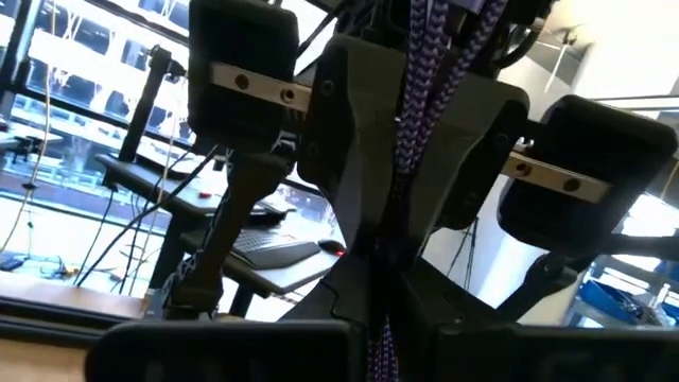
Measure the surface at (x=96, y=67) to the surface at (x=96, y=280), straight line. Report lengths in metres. 1.76 m
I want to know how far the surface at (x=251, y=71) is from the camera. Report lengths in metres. 0.14 m
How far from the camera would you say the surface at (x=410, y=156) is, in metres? 0.09 m
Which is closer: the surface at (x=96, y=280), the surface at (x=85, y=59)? the surface at (x=96, y=280)
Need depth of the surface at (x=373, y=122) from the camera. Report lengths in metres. 0.11 m
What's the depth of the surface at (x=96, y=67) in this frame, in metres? 2.76 m
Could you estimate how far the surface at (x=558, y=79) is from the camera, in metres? 3.16 m
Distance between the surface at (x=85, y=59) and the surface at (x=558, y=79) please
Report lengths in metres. 4.09 m
